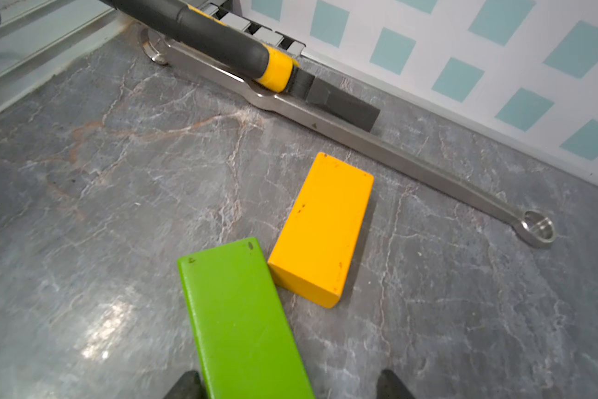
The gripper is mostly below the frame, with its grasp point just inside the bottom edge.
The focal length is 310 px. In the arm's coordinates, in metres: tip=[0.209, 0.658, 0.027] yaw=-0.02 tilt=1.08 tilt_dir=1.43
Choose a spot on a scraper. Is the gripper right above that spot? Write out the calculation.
Scraper: pixel (189, 24)
Going straight down, the gripper lands at: (291, 397)
Offset right in the image ≈ -0.056 m
Offset up in the image ≈ 0.144 m
Image right, in the arm's axes = (cos(yaw), sin(yaw)) = (cos(-0.02), sin(-0.02)) = (1.000, -0.020)
Image up, in the arm's axes = (-sin(yaw), cos(yaw)) = (0.020, 1.000)
Move = offset right × image right + offset up × image up = -0.056 × (1.000, -0.020) + 0.144 × (0.020, 1.000) = (-0.053, 0.145) m
Goal = tip + move = (0.209, 0.658) + (-0.053, 0.145) = (0.156, 0.803) m
Length of the move = √((-0.053)² + 0.145²) = 0.154 m
Lined up (within 0.02 m)? 0.154 ≥ 0.02, so no
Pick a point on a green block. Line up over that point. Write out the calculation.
Green block: pixel (245, 349)
Going straight down, the gripper lands at: (291, 397)
Offset right in the image ≈ -0.015 m
Offset up in the image ≈ 0.012 m
Image right, in the arm's axes = (cos(yaw), sin(yaw)) = (cos(-0.02), sin(-0.02)) = (1.000, -0.020)
Image up, in the arm's axes = (-sin(yaw), cos(yaw)) = (0.020, 1.000)
Move = offset right × image right + offset up × image up = -0.015 × (1.000, -0.020) + 0.012 × (0.020, 1.000) = (-0.015, 0.012) m
Goal = tip + move = (0.209, 0.658) + (-0.015, 0.012) = (0.194, 0.670) m
Length of the move = √((-0.015)² + 0.012²) = 0.019 m
Lined up already (within 0.02 m)? 0.019 < 0.02, so yes
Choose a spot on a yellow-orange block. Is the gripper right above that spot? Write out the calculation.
Yellow-orange block: pixel (322, 229)
Going straight down, the gripper lands at: (291, 397)
Offset right in the image ≈ 0.011 m
Offset up in the image ≈ 0.056 m
Image right, in the arm's axes = (cos(yaw), sin(yaw)) = (cos(-0.02), sin(-0.02)) = (1.000, -0.020)
Image up, in the arm's axes = (-sin(yaw), cos(yaw)) = (0.020, 1.000)
Move = offset right × image right + offset up × image up = 0.011 × (1.000, -0.020) + 0.056 × (0.020, 1.000) = (0.012, 0.056) m
Goal = tip + move = (0.209, 0.658) + (0.012, 0.056) = (0.221, 0.714) m
Length of the move = √(0.012² + 0.056²) = 0.057 m
Lined up (within 0.02 m)? 0.057 ≥ 0.02, so no
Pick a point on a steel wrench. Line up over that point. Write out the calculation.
Steel wrench: pixel (405, 163)
Going straight down, the gripper lands at: (291, 397)
Offset right in the image ≈ 0.061 m
Offset up in the image ≈ 0.104 m
Image right, in the arm's axes = (cos(yaw), sin(yaw)) = (cos(-0.02), sin(-0.02)) = (1.000, -0.020)
Image up, in the arm's axes = (-sin(yaw), cos(yaw)) = (0.020, 1.000)
Move = offset right × image right + offset up × image up = 0.061 × (1.000, -0.020) + 0.104 × (0.020, 1.000) = (0.063, 0.103) m
Goal = tip + move = (0.209, 0.658) + (0.063, 0.103) = (0.272, 0.761) m
Length of the move = √(0.063² + 0.103²) = 0.121 m
Lined up already (within 0.02 m)? 0.121 ≥ 0.02, so no
